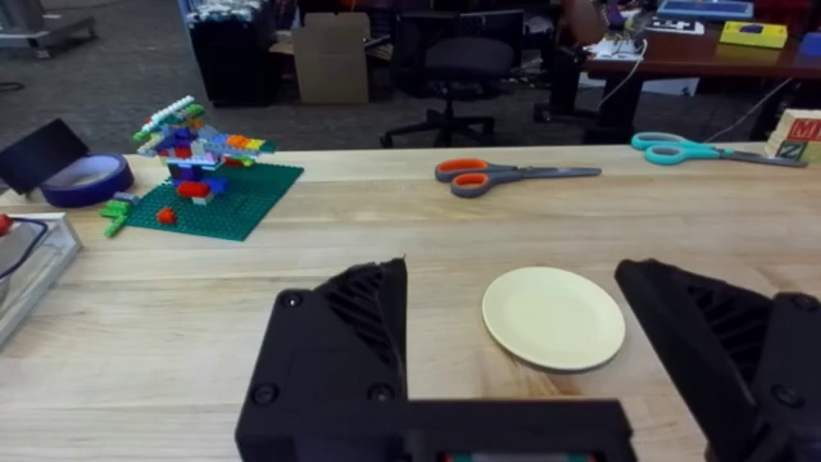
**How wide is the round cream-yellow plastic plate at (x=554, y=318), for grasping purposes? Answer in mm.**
114mm

